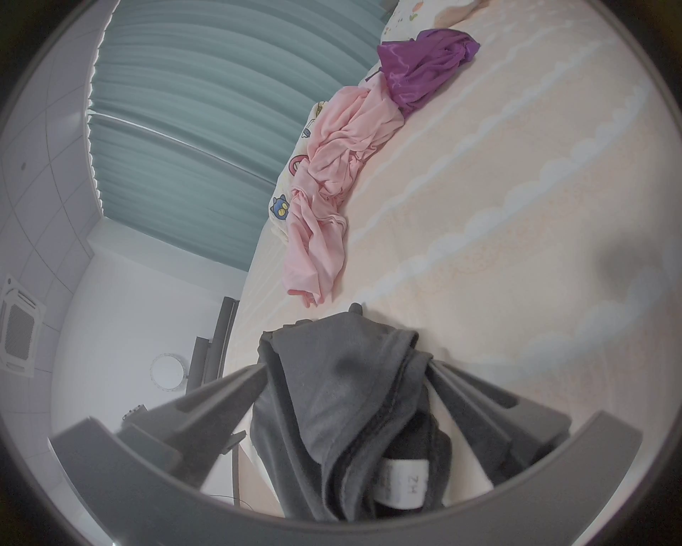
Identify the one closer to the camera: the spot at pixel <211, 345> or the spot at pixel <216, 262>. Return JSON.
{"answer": "spot at pixel <211, 345>"}

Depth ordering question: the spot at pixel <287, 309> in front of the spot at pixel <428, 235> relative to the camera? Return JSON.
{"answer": false}

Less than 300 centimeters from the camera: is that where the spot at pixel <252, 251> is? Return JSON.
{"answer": true}

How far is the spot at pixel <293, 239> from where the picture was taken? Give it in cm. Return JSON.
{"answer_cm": 22}

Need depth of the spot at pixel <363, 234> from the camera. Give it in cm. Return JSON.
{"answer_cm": 20}

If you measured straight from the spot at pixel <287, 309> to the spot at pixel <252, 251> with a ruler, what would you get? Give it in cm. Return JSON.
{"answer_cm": 232}

